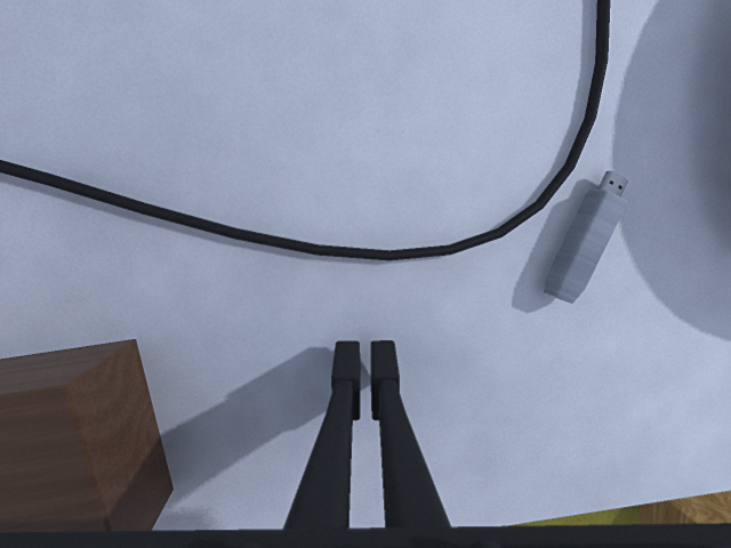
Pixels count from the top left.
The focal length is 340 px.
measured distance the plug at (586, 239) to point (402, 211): 0.059 m
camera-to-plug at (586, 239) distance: 0.106 m
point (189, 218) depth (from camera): 0.094 m
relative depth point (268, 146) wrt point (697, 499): -0.792 m
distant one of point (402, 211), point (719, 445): point (719, 445)
